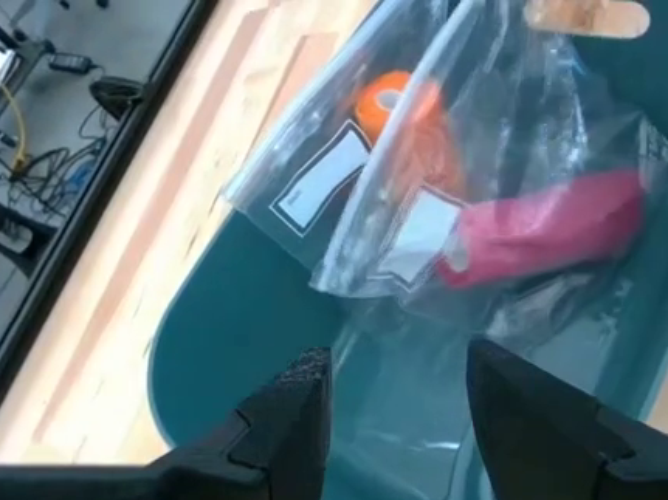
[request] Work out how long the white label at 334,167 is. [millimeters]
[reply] around 52 millimeters
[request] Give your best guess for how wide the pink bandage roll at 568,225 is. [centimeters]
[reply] around 3.7 centimeters
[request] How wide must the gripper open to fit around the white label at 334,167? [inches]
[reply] around 0.7 inches
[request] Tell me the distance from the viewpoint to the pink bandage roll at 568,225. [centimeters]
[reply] around 23.9 centimeters
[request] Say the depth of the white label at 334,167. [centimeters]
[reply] around 22.8 centimeters
